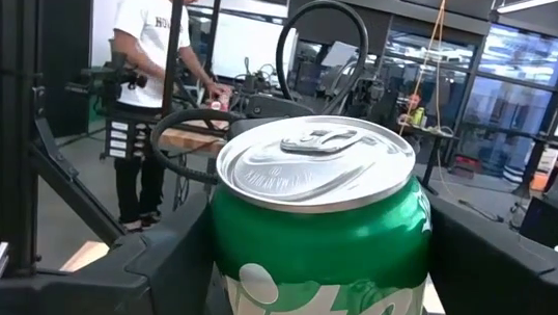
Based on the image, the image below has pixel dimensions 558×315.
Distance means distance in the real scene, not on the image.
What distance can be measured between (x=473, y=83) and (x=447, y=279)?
4.888 meters

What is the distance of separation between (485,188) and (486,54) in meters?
1.708

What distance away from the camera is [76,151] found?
3.375 meters

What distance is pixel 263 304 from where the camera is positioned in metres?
0.079

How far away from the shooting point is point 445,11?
396.0 centimetres

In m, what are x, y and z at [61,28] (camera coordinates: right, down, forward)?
(-2.061, -1.223, 3.250)

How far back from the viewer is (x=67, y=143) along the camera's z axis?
3.521 meters

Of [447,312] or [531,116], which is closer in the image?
[447,312]

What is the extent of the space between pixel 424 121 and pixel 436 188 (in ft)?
2.707

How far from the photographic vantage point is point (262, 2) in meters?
3.732

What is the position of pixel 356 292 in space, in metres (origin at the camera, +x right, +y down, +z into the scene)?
(0.017, 0.030, 0.075)

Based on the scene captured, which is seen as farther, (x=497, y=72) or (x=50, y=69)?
(x=497, y=72)

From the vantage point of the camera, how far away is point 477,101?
13.978 ft

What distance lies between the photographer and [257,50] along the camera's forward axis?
11.740 ft

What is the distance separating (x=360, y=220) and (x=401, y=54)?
14.852 feet

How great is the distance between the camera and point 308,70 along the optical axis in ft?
14.033

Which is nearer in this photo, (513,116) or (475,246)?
(475,246)

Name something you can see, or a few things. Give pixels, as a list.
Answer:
- white shirt (157, 43)
